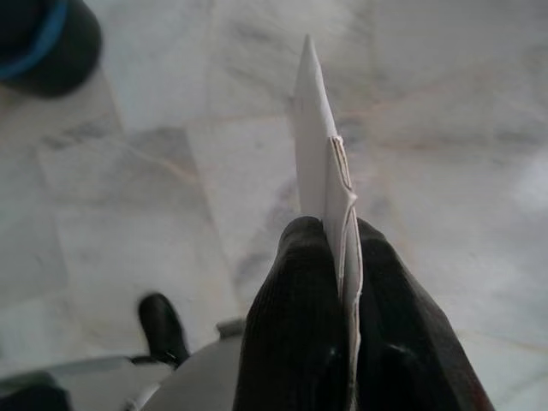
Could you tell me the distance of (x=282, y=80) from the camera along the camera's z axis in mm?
669

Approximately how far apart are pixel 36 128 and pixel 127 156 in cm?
29.8

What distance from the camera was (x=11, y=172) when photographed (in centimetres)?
81.6

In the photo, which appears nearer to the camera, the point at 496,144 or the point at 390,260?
the point at 390,260

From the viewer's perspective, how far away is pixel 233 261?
0.66m

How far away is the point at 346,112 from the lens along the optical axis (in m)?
0.65

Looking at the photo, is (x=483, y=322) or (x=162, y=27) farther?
(x=162, y=27)

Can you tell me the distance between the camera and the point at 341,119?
64.8cm

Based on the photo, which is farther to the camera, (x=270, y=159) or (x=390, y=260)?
(x=270, y=159)

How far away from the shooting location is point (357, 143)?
64.5cm

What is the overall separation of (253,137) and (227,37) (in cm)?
21.4

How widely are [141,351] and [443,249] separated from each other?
0.60m

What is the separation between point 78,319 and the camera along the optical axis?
2.276ft

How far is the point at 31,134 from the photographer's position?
822 mm

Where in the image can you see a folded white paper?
[321, 145]

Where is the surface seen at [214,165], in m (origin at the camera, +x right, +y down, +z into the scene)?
(-0.113, -0.075, 0.674)

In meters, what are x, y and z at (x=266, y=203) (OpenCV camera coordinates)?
(-0.011, -0.001, 0.660)

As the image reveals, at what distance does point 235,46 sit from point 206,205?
1.060ft
